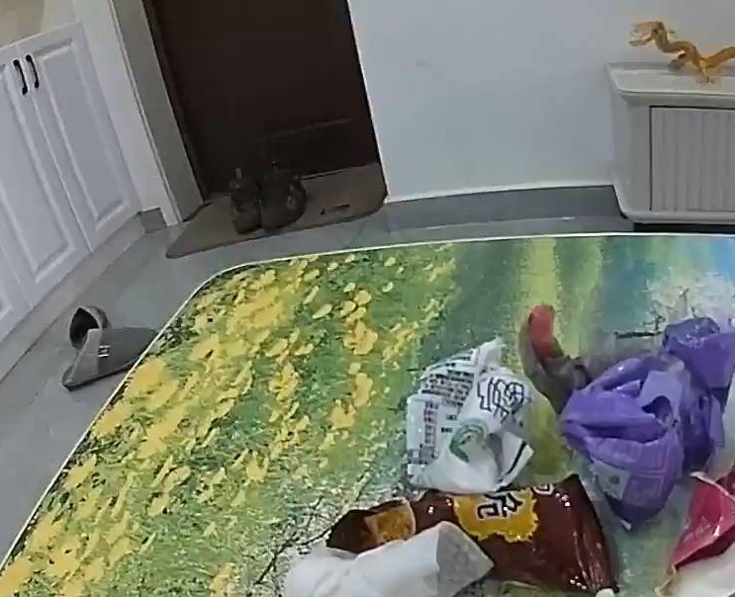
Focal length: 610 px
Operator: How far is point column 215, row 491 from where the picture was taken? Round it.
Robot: 30 centimetres.
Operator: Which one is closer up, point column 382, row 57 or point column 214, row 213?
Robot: Point column 382, row 57.
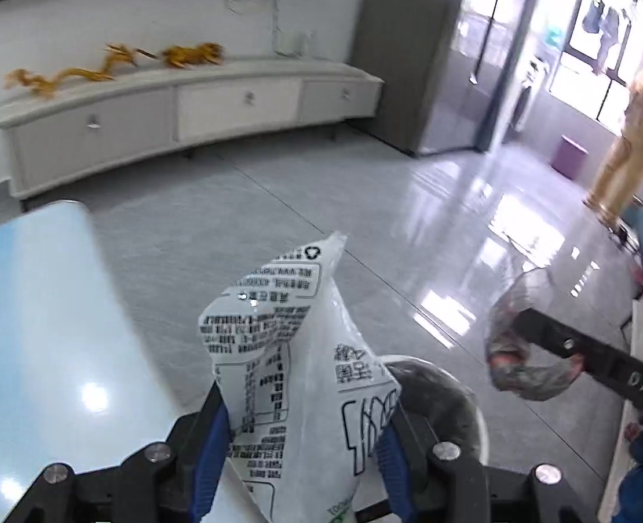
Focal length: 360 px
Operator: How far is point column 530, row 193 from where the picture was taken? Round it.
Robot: 209 centimetres.
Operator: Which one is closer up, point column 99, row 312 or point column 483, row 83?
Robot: Point column 99, row 312.
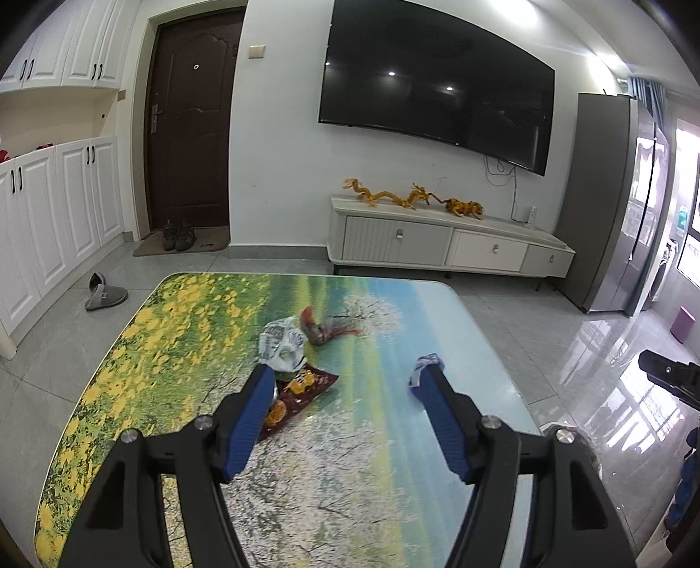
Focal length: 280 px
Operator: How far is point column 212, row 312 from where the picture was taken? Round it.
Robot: 39 centimetres.
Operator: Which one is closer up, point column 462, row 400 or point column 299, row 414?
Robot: Point column 462, row 400.
